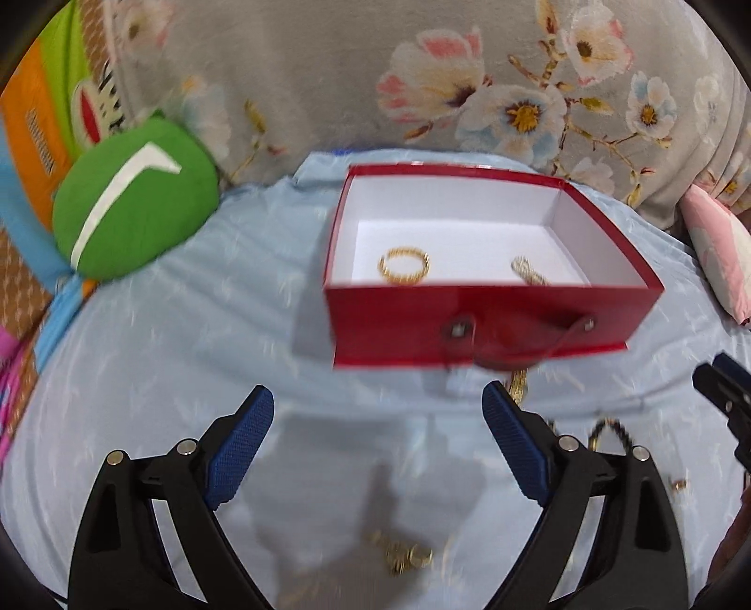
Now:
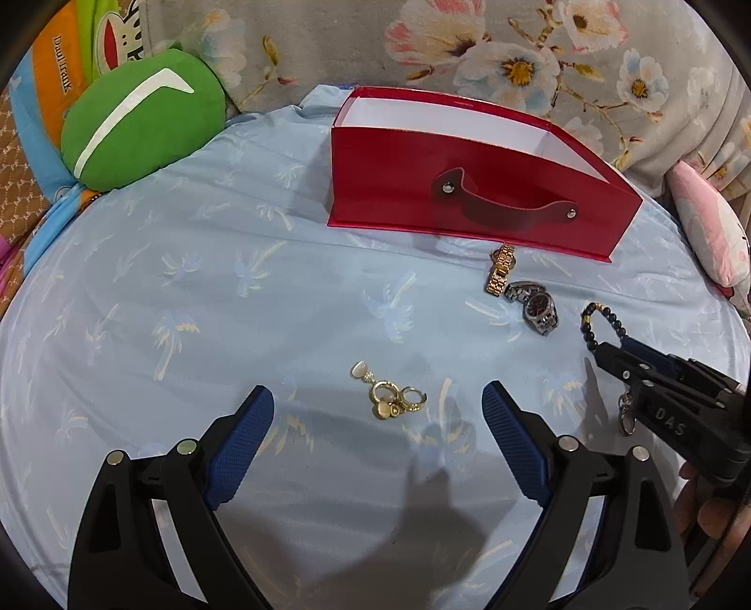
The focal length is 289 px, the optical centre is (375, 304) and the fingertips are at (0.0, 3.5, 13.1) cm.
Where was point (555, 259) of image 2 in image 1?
[569, 369]
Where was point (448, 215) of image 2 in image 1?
[459, 348]
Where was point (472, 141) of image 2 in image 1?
[483, 285]
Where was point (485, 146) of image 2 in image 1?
[498, 288]
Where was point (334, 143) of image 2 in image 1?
[330, 299]
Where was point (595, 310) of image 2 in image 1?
[605, 426]
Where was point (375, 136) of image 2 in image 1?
[374, 294]
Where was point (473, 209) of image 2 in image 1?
[486, 357]
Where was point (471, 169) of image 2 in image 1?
[483, 310]
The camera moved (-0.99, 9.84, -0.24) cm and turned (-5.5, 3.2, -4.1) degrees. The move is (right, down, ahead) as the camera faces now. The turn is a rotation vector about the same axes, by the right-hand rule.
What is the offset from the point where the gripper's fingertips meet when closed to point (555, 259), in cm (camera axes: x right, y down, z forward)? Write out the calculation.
Match in image 1: (569, 369)
Lens distortion: too large to triangulate
Depth by eye: about 24.6 cm
Right of the camera: about 18.0 cm
Down from the camera: about -4.5 cm
Offset = (right, down, depth) - fingertips = (18.0, -4.5, 24.6) - (0.0, 3.5, 13.1) = (18.0, -8.0, 11.5) cm
Is that point where the fingertips would close? no
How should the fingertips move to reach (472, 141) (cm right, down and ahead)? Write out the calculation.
Match in image 1: (483, 285)
Lens distortion: too large to triangulate
Depth by eye: about 18.4 cm
Right of the camera: about 7.3 cm
Down from the camera: about -12.3 cm
Offset = (right, down, depth) - fingertips = (7.3, -12.3, 18.4) - (0.0, 3.5, 13.1) = (7.3, -15.8, 5.3) cm
Is that point where the fingertips would close? no
